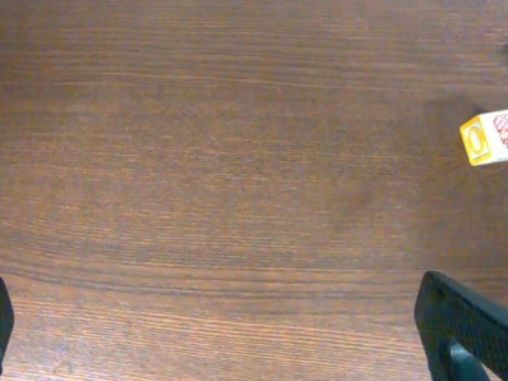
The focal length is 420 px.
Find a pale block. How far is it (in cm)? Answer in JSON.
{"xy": [498, 133], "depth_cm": 26.9}
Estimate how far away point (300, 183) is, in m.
0.307
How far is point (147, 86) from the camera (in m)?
0.341
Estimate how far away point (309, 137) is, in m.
0.315
